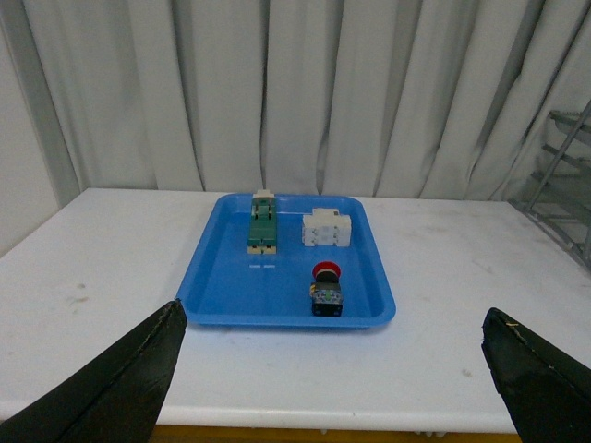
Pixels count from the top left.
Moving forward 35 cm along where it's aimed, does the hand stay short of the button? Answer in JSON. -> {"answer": false}
